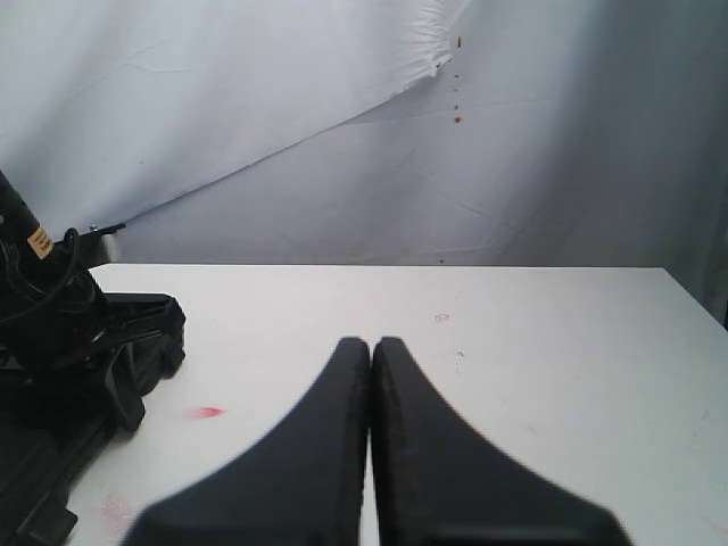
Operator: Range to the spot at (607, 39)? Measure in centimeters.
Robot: around 86.5cm
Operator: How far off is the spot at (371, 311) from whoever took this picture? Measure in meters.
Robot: around 0.613m
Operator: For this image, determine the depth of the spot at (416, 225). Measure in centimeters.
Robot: around 102.0cm
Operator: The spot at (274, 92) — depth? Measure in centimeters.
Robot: around 90.6cm
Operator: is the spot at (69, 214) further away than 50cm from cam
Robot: yep
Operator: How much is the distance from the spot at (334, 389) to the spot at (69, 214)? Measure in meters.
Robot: around 1.070m
